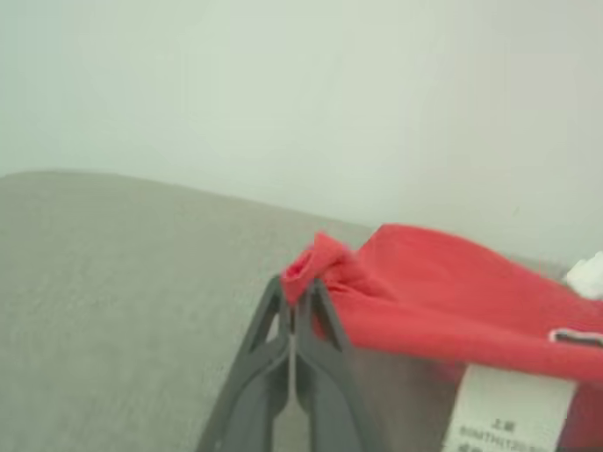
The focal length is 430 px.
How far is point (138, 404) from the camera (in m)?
0.21
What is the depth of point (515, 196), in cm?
55.2
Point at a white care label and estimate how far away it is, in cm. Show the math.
Position in the image: (510, 405)
Edges: (453, 409), (557, 438)
Span in pixels = √((557 - 453)² + (438 - 409)²) = 108 px
Physical span ≈ 2.8 cm
Distance = focal length × physical span / span in pixels = 430 × 2.8 / 108 = 11.1 cm
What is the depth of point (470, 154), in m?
0.53
